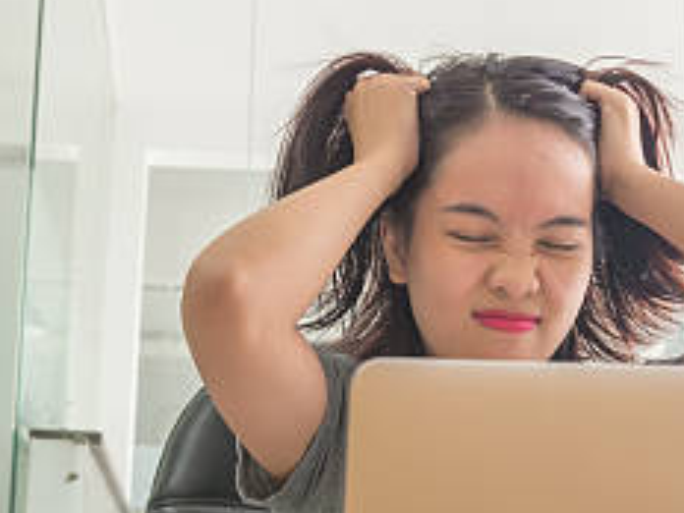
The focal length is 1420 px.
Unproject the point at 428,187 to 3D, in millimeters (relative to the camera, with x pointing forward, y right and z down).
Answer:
(1349, 83, -66)

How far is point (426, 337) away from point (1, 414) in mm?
1184

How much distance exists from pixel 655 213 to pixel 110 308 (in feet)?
5.86

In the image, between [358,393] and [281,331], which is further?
[281,331]

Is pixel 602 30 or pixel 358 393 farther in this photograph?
pixel 602 30

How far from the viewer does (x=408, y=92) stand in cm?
137

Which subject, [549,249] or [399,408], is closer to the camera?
[399,408]

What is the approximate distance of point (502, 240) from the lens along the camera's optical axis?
1269 millimetres

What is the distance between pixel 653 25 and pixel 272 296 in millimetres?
2175

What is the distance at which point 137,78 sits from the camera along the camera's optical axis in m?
3.14

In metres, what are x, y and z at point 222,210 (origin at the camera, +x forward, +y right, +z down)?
(2.92, -0.24, -0.09)

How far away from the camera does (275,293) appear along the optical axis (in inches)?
44.8

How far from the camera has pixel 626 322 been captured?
1.52 metres

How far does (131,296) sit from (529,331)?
1781 mm

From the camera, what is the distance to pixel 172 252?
2937 mm

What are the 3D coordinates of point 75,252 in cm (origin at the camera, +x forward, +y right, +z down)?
(279, -51, -1)

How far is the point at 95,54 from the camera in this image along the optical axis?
3096 millimetres

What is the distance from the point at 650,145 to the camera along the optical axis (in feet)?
5.13

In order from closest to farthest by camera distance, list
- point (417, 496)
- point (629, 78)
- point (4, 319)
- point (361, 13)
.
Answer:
point (417, 496), point (629, 78), point (4, 319), point (361, 13)

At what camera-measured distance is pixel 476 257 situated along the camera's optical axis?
4.17 feet

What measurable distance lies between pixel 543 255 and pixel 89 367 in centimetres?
173

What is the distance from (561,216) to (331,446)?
293 millimetres

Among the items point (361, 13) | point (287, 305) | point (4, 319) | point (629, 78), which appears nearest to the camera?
point (287, 305)
